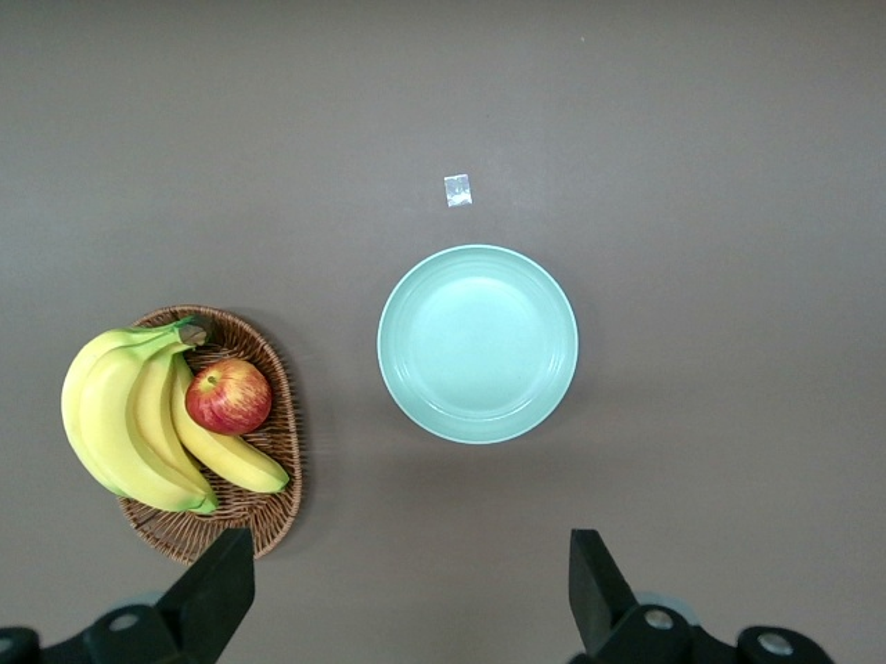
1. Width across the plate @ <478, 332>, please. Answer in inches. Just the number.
7.8
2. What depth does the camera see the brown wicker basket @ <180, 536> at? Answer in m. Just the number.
0.577
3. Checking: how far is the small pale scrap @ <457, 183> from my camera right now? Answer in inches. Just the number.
21.1
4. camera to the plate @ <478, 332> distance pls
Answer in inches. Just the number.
21.5
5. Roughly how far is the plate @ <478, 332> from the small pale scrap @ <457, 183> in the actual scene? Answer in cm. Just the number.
15.1
